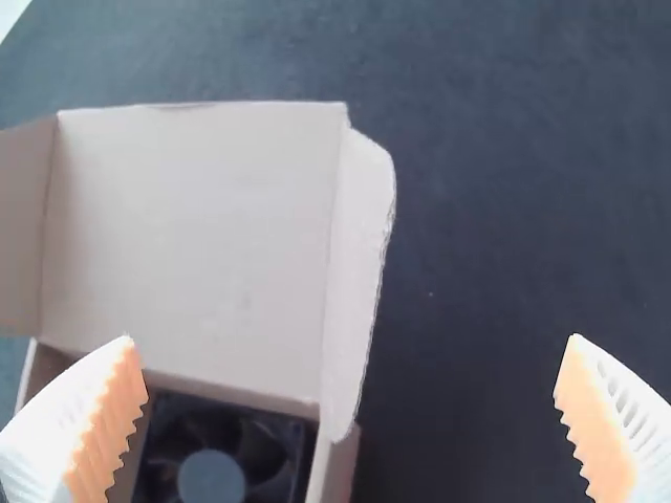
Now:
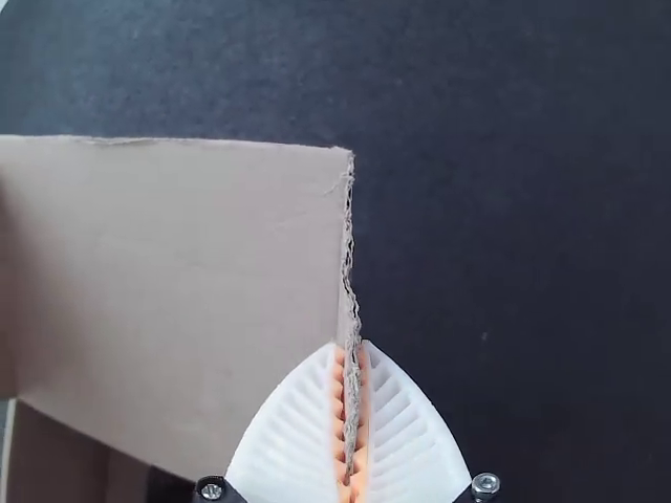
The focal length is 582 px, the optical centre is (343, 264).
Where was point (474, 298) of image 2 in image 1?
[421, 265]
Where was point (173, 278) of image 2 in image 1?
[202, 206]
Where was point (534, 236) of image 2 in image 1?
[467, 217]
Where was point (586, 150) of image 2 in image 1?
[509, 153]
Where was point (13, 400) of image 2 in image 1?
[35, 339]
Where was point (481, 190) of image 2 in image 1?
[424, 185]
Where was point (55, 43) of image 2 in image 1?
[54, 77]
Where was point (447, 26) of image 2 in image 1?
[395, 64]
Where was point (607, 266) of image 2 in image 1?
[530, 237]
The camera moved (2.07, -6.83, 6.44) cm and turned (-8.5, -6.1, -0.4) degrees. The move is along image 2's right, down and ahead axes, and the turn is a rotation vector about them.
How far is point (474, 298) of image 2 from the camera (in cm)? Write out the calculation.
Same point in image 1: (421, 265)
Lens distortion: small
Without the rotation = (421, 265) rotated by (8.5, 6.1, 0.4) degrees = (487, 178)
Disparity in y = 178 − 298 = -120 px
Pixels from centre = 178 − 264 = -86 px
Depth = (focal length × move down − pixels from centre × move ahead) ÷ disparity = (582 × (-6.83) − (-86) × 6.44) ÷ (-120) = (-3975.06 − (-553.84)) ÷ (-120) = -3421.22 ÷ (-120) = 28.5 cm
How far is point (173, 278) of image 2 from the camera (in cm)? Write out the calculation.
Same point in image 1: (202, 206)
Lens distortion: too large to triangulate
Depth by eye ≈ 18.7 cm
